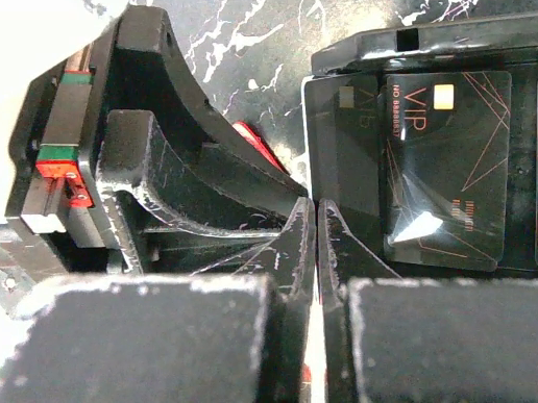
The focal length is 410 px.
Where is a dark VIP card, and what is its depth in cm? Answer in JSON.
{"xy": [447, 119], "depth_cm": 18.3}
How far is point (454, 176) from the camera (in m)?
0.187
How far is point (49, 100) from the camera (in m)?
0.098
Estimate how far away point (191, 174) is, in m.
0.126
